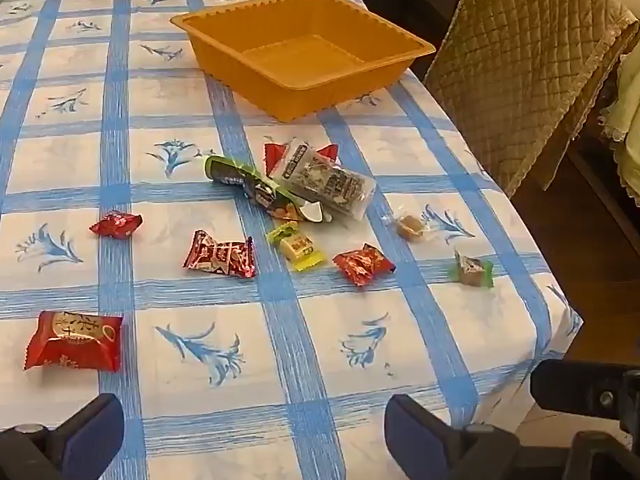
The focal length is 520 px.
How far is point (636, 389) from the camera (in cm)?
13.1
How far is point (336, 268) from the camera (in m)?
0.428
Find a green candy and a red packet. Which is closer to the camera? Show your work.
Green candy: pixel (472, 269), depth ≈ 42.9 cm
Red packet: pixel (73, 341), depth ≈ 32.3 cm
Comparison: 32.3 < 42.9
Answer: red packet
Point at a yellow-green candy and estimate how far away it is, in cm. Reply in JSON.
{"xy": [298, 246], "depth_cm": 42.4}
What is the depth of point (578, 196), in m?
1.863
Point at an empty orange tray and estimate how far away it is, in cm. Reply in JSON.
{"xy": [303, 51], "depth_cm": 68.7}
